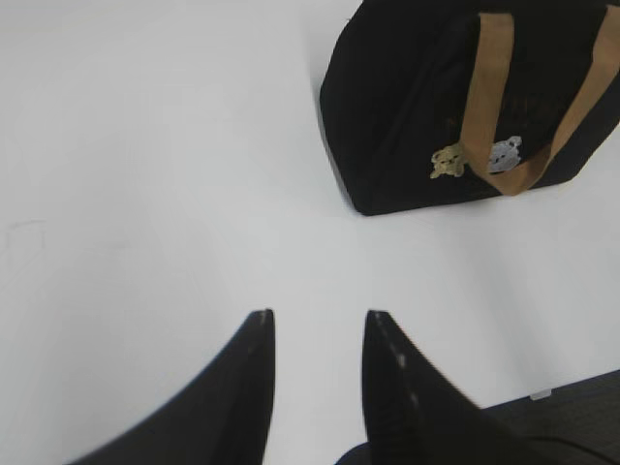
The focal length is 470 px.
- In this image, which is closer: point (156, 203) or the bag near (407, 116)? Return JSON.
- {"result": "bag near (407, 116)"}
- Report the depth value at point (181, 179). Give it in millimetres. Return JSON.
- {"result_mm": 410}
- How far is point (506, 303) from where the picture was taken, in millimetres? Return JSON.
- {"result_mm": 383}
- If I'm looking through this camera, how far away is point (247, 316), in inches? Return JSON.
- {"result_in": 14.1}
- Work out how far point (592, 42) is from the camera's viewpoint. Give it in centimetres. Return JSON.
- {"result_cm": 29.4}
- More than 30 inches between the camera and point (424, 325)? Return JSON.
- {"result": false}
